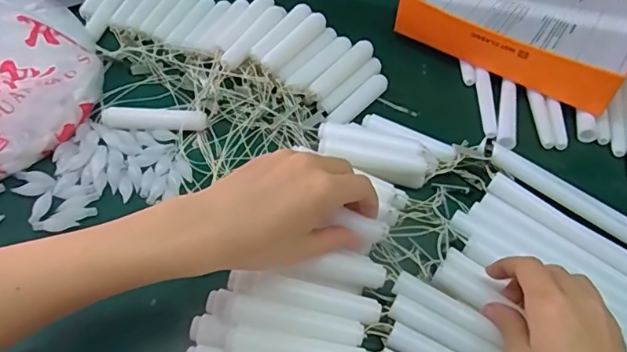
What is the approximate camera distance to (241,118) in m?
0.476

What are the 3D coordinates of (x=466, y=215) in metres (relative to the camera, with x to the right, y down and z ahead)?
(0.122, 0.032, 0.409)

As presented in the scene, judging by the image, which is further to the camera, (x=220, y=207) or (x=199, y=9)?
(x=199, y=9)

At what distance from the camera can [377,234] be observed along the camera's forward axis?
14.69 inches

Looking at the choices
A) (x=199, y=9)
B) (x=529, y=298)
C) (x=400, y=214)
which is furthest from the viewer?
(x=199, y=9)

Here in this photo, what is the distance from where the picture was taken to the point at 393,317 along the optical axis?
0.336 meters

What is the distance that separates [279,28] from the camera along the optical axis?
50.5 centimetres

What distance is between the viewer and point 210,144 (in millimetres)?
471

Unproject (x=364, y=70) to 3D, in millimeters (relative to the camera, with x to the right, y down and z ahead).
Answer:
(50, -105, 511)

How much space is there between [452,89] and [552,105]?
0.097 metres

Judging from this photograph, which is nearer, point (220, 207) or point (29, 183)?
point (220, 207)

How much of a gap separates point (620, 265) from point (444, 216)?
0.446ft

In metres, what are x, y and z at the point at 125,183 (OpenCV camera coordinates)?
(-0.157, 0.006, 0.429)

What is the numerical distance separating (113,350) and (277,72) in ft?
0.897

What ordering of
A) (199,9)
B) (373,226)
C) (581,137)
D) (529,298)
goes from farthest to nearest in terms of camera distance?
(199,9), (581,137), (373,226), (529,298)

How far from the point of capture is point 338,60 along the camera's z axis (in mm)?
506

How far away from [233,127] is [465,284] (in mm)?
244

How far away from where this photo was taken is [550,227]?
1.336ft

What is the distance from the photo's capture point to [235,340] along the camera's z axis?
31.7 cm

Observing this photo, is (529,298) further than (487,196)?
No

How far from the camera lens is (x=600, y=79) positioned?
0.459 m

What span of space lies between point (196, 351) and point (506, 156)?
0.300 meters

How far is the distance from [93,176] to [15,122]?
0.081 m
